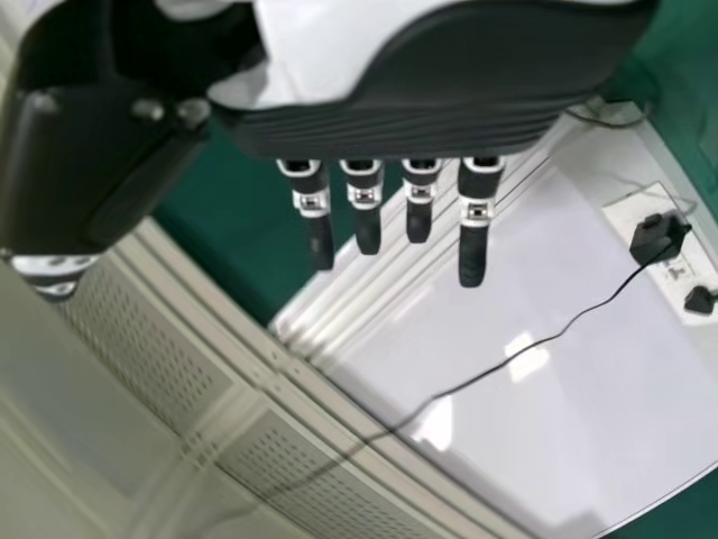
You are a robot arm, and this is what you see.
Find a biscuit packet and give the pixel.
This image doesn't seem to have a biscuit packet in it.
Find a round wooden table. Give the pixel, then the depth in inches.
I can't spot any round wooden table.
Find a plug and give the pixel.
column 654, row 240
